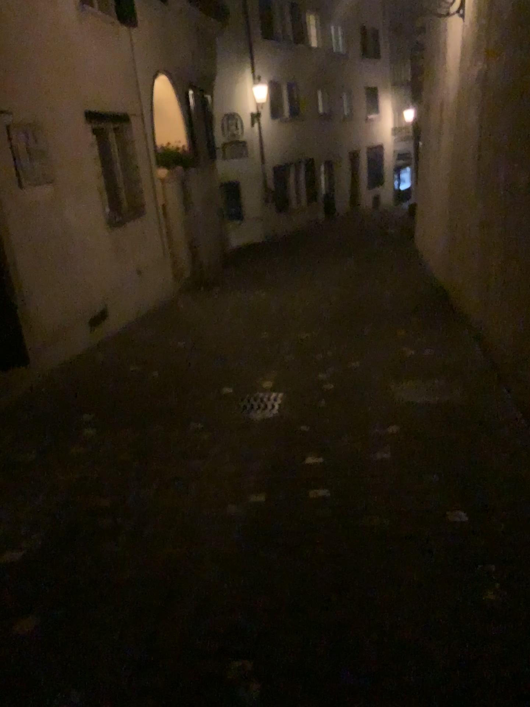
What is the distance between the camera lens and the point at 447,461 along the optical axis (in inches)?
129

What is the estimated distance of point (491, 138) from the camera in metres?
4.55

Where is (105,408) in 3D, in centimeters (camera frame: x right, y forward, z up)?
(-125, 464, -49)

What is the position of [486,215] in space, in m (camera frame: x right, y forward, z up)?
(1.80, 4.78, 1.05)

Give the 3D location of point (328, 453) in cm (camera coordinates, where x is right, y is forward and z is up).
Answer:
(39, 358, -65)

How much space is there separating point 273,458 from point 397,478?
0.79 metres

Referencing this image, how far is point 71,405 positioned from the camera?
4758mm

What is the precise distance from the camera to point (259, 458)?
360 centimetres

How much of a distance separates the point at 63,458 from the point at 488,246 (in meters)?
3.58

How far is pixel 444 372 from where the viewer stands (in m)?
4.89

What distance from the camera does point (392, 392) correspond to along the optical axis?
180 inches

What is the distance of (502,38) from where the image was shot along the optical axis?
4277mm

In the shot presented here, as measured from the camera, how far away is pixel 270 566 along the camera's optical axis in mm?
2492

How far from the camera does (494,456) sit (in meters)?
3.27
